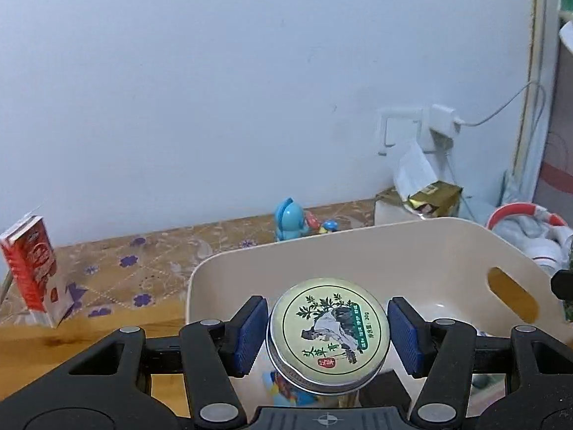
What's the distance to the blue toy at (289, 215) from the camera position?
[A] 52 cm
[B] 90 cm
A
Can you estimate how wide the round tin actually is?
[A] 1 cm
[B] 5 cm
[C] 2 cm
B
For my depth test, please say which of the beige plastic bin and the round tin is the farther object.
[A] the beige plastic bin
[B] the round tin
A
